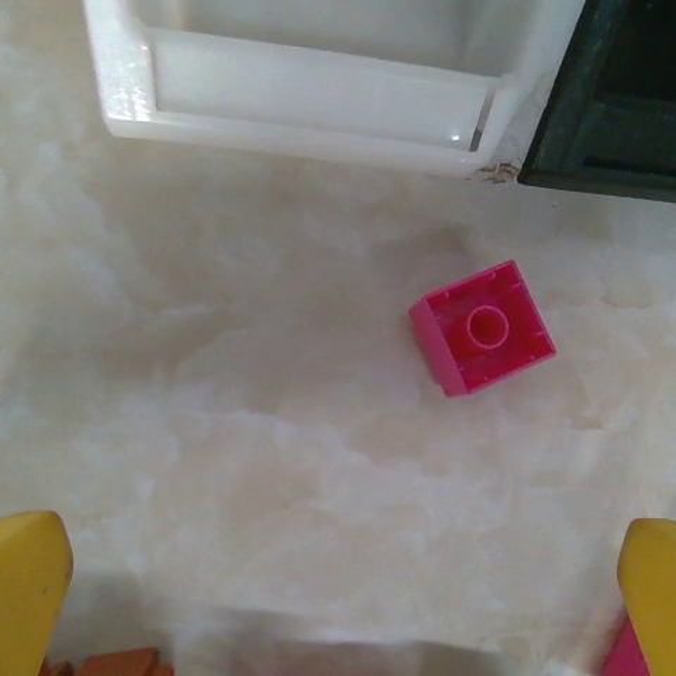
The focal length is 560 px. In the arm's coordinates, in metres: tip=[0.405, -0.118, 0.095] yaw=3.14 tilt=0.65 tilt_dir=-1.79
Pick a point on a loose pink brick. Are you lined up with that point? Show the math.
Loose pink brick: pixel (483, 328)
Where the gripper would land, going straight down: (301, 498)
Gap right in the image ~ 0.053 m
Gap up in the image ~ 0.052 m
Image right, in the arm's axes = (cos(yaw), sin(yaw)) = (cos(3.14), sin(3.14)) = (-1.000, 0.002)
Image up, in the arm's axes = (-sin(yaw), cos(yaw)) = (-0.002, -1.000)
Move = gap right * image right + gap up * image up = 0.053 * (-1.000, 0.002) + 0.052 * (-0.002, -1.000) = (-0.053, -0.052) m
Goal = tip + move = (0.405, -0.118) + (-0.053, -0.052) = (0.352, -0.170) m
Distance to move = sqrt((-0.053)**2 + (-0.052)**2) = 0.074 m
Lined up (within 0.02 m)? 0.074 >= 0.02, so no
